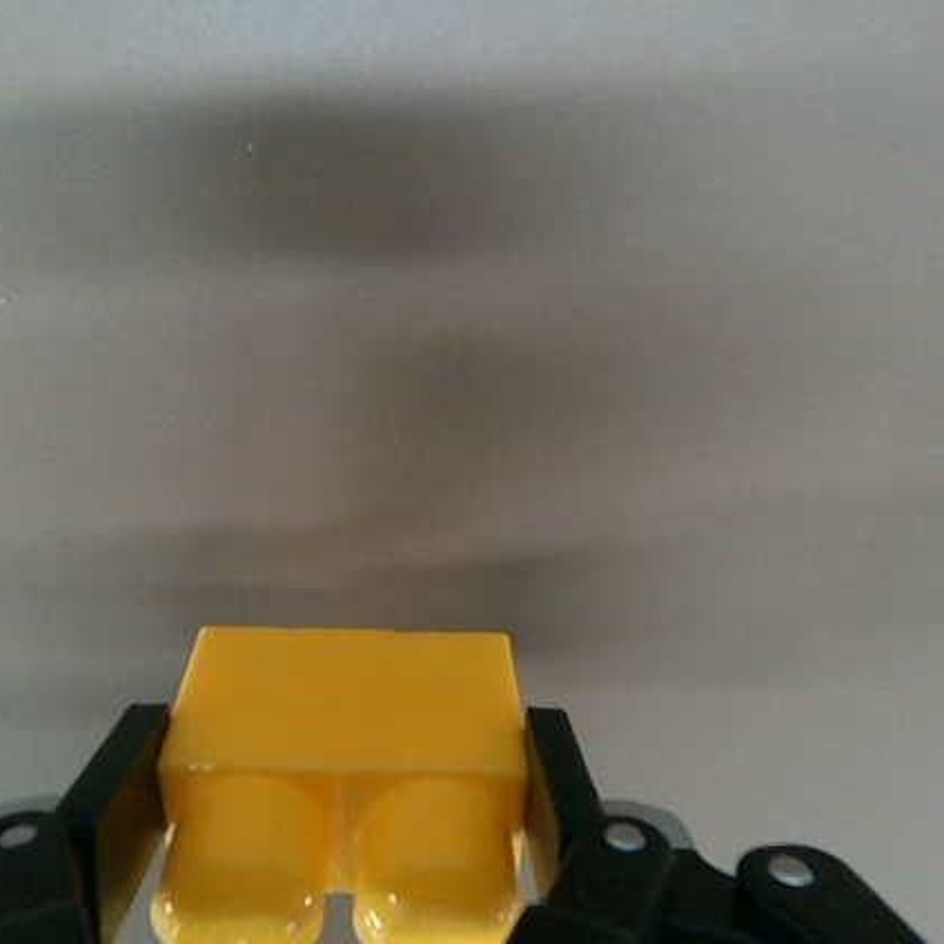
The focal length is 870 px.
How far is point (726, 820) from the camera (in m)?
0.238
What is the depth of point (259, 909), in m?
0.128
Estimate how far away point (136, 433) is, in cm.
18.4
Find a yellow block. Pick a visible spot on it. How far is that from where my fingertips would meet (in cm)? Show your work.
Where the fingertips would meet: at (346, 745), depth ≈ 16.4 cm
Yellow block: at (341, 760), depth ≈ 14.2 cm
Ahead = object depth - fingertip depth = 14.2 - 16.4 = -2.2 cm
Right of the fingertips ≈ 0.1 cm
Down from the fingertips ≈ -0.6 cm
Distance = √(ahead² + right² + down²) = √((-2.2)² + 0.1² + (-0.6)²) = 2.3 cm
